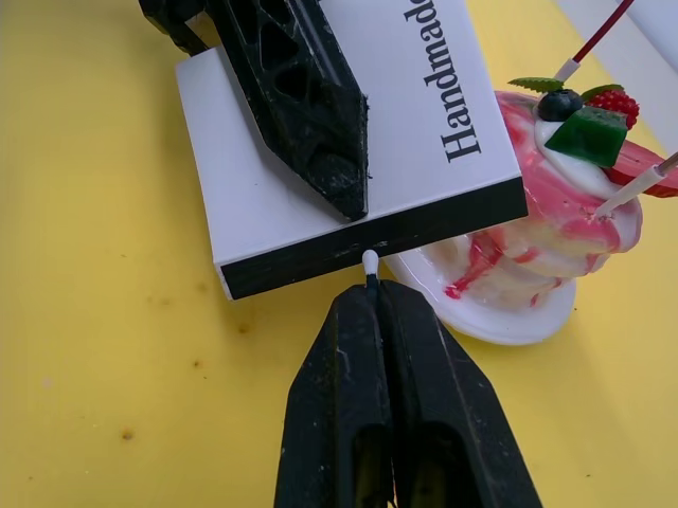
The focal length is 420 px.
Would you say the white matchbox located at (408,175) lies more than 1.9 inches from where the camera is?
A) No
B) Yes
B)

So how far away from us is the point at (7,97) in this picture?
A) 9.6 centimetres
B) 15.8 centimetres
B)

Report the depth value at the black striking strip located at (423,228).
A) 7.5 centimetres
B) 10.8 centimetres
B)

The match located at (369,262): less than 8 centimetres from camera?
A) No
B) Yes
A)

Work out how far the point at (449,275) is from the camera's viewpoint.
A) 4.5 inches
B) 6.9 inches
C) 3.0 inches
B)

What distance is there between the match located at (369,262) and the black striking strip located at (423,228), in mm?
17 millimetres

